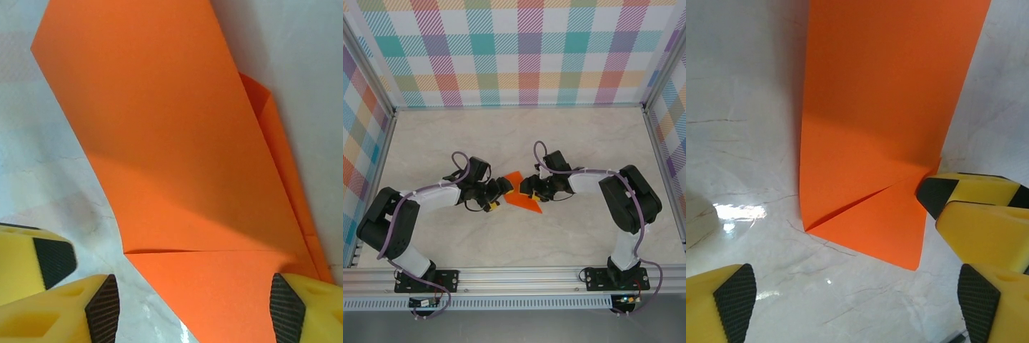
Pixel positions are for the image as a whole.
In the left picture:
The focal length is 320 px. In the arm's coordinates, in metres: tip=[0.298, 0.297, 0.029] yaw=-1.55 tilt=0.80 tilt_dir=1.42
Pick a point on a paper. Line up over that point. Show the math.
Paper: at (177, 177)
Where the gripper would land: (232, 264)
Gap right in the image ≈ -0.024 m
Gap up in the image ≈ 0.025 m
Image right, in the arm's axes = (cos(yaw), sin(yaw)) = (cos(-1.55), sin(-1.55)) = (0.021, -1.000)
Image up, in the arm's axes = (-sin(yaw), cos(yaw)) = (1.000, 0.021)
Move = gap right · image right + gap up · image up = -0.024 · (0.021, -1.000) + 0.025 · (1.000, 0.021) = (0.024, 0.025) m
New position = tip + move = (0.298, 0.297) + (0.024, 0.025) = (0.322, 0.322) m
Length of the move = √(0.024² + 0.025²) = 0.035 m
Lined up already (within 0.02 m)? 0.035 ≥ 0.02, so no
